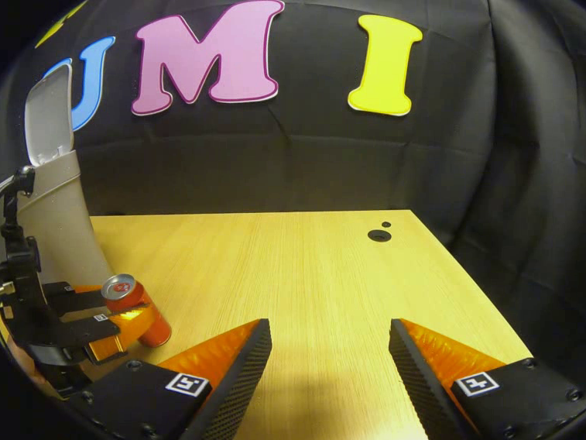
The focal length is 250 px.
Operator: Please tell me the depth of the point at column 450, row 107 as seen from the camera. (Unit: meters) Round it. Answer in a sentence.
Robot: The range from the camera to the point at column 450, row 107 is 0.53 meters.
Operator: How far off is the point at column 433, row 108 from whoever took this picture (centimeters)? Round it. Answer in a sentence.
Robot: Looking through the camera, the point at column 433, row 108 is about 53 centimeters away.
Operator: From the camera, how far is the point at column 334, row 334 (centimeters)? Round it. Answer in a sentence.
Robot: The camera is separated from the point at column 334, row 334 by 31 centimeters.
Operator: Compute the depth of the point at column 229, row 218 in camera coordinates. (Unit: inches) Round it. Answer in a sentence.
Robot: The point at column 229, row 218 sits 26 inches from the camera.
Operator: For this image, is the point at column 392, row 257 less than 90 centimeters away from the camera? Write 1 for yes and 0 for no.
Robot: 1
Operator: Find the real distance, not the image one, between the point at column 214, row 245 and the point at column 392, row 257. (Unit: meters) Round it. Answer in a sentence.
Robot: Measured point to point, the point at column 214, row 245 and the point at column 392, row 257 are 0.38 meters apart.
